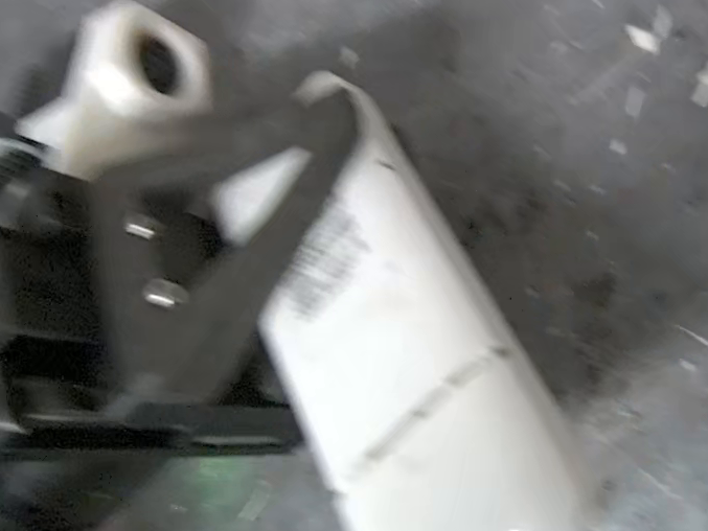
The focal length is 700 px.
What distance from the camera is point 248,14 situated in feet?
0.981

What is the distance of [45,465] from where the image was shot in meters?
0.209

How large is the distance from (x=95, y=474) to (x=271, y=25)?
6.47 inches

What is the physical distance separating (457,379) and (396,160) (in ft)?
0.195

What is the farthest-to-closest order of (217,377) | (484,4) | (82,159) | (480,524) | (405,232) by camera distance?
(82,159)
(484,4)
(217,377)
(405,232)
(480,524)

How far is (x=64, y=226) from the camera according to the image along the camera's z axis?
0.666ft

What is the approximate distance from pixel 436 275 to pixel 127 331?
0.253ft

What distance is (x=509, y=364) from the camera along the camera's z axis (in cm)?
15.2

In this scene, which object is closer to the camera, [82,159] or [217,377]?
[217,377]

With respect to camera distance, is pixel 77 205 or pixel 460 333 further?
pixel 77 205

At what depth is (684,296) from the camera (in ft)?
0.575

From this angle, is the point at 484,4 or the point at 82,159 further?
the point at 82,159

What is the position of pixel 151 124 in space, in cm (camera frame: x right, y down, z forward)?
(-6.3, -4.4, 25.7)

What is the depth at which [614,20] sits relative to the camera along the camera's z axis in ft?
0.637

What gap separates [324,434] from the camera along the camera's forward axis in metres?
0.173

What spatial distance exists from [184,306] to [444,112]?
10.1cm

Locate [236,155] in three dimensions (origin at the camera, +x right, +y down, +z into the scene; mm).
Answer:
(-28, -27, 196)

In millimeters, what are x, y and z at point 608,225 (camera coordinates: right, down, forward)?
(74, -11, 192)

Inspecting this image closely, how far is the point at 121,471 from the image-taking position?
21.6 centimetres

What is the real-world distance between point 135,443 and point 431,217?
0.095 m

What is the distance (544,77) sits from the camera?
0.683 feet

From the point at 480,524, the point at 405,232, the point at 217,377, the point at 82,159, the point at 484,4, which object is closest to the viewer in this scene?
the point at 480,524

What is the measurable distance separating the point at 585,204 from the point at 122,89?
15.1 cm
